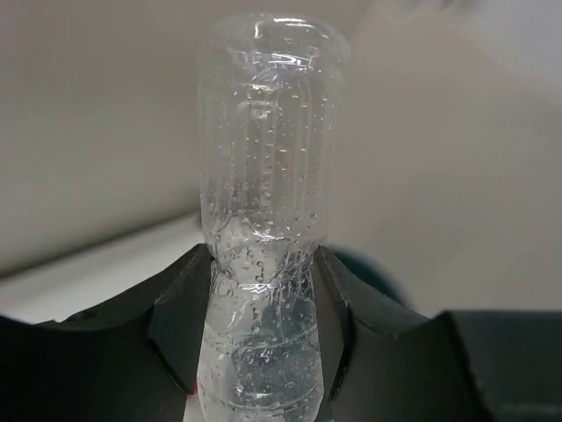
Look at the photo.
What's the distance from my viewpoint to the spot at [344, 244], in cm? Around 74 centimetres
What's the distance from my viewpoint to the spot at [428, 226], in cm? Around 62 centimetres
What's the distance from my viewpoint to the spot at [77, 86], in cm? Around 35 centimetres
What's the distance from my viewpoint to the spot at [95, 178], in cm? Around 47 centimetres
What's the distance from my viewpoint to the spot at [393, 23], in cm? Around 56 centimetres
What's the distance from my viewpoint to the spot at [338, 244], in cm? Around 75 centimetres
